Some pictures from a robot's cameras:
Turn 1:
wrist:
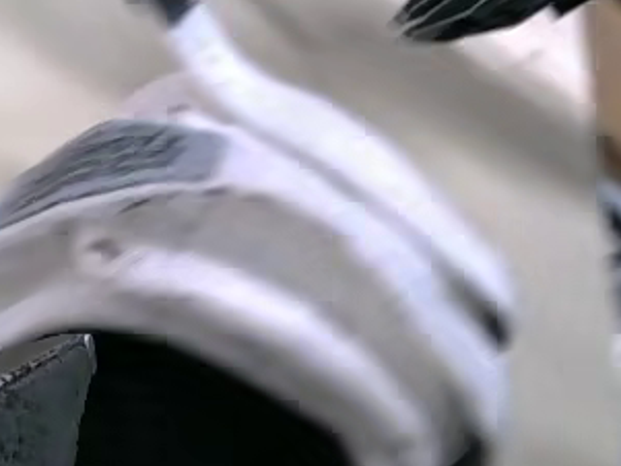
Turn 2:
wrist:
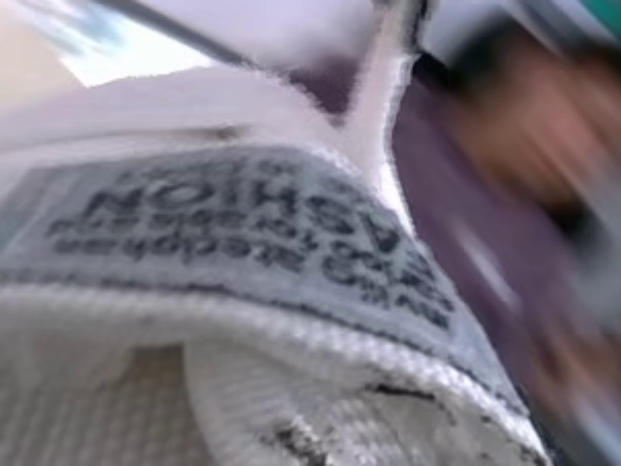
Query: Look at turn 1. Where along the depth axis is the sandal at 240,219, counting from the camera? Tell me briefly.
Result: I'd say 4.5 in.
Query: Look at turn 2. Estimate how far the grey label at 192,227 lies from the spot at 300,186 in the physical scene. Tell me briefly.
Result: roughly 0.4 in
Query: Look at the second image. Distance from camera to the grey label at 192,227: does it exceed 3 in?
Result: no
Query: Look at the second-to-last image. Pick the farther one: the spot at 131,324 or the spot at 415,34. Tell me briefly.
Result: Probably the spot at 415,34.
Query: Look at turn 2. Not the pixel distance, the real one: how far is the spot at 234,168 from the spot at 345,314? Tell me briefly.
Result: I'd say 0.7 in.
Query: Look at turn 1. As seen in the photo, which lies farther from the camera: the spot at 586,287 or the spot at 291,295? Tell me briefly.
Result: The spot at 586,287, by depth.
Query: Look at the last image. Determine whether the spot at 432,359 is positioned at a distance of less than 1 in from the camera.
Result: no
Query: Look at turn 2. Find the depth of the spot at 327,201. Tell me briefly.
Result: Somewhere near 2.5 in.
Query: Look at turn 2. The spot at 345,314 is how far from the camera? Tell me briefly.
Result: Roughly 2.2 in from the viewpoint.
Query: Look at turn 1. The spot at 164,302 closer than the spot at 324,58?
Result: yes
